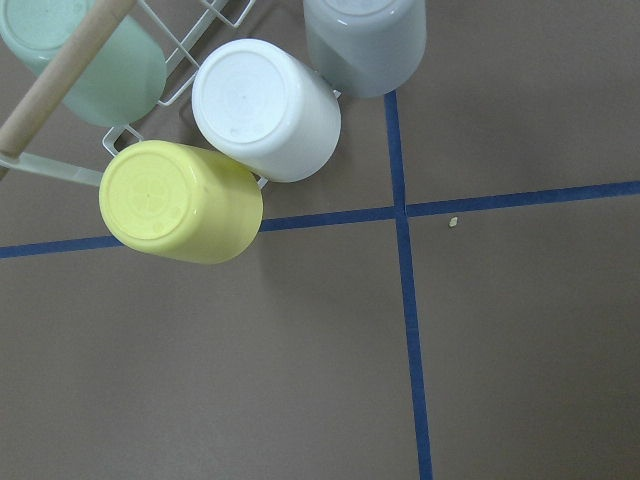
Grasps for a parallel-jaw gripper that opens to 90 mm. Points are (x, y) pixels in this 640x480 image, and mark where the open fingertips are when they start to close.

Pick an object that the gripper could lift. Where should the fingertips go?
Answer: [[214, 170], [322, 56]]

